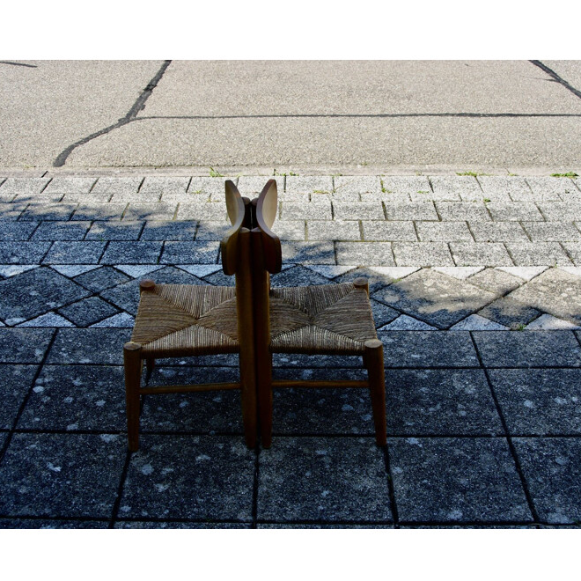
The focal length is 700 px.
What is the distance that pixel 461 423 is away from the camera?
3401 mm

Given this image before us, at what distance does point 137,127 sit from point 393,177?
296cm

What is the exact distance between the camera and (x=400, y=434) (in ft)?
11.0

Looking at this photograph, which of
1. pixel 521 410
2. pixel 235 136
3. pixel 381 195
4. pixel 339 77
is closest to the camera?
pixel 521 410

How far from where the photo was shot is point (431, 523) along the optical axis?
287 cm

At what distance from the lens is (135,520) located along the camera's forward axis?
2.88 metres

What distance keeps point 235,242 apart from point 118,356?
1.52 meters

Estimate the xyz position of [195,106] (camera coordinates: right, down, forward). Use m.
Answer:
(-1.11, -2.15, 8.19)

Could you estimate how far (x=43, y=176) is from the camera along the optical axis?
6.31m

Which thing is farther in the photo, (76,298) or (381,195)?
(381,195)

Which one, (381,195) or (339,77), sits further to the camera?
(339,77)

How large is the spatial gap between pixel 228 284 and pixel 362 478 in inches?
74.7

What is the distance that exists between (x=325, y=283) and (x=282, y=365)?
38.9 inches

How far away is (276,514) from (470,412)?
1.15m

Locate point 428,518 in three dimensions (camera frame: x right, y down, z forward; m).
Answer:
(0.57, 0.94, 2.89)

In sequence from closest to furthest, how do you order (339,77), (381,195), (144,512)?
(144,512) → (381,195) → (339,77)

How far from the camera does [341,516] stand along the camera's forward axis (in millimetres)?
2908

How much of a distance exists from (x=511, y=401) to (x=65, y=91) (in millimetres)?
7258

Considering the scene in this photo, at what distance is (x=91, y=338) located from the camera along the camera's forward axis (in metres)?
4.02

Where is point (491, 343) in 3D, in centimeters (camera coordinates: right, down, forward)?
(113, 30, 399)

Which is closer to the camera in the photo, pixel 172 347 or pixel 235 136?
pixel 172 347

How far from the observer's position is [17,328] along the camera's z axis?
161 inches

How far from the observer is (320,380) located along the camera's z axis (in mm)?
3504
